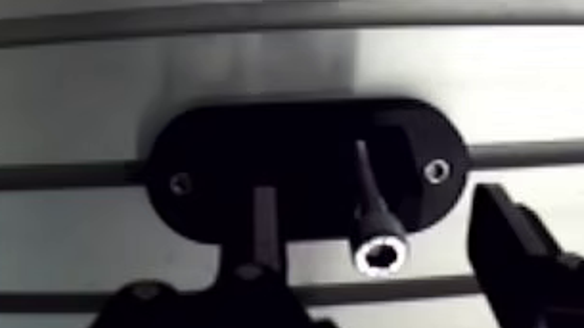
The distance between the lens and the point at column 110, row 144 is 0.236 m.
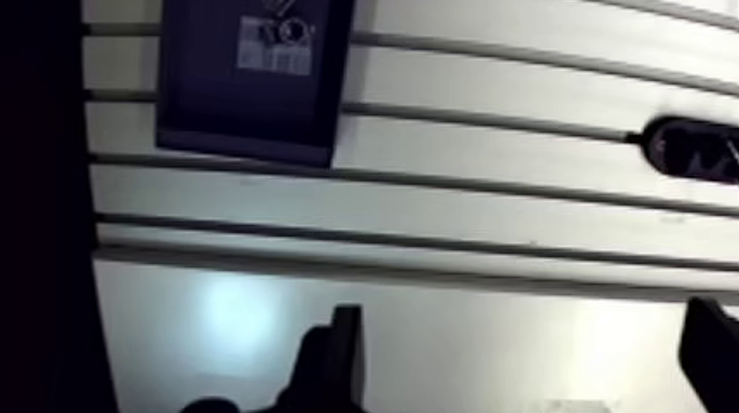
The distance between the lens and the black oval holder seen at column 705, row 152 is 0.449 m.
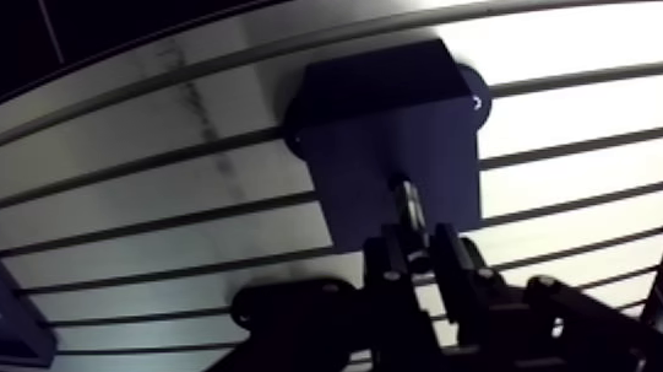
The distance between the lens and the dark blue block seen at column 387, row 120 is 0.190 m.
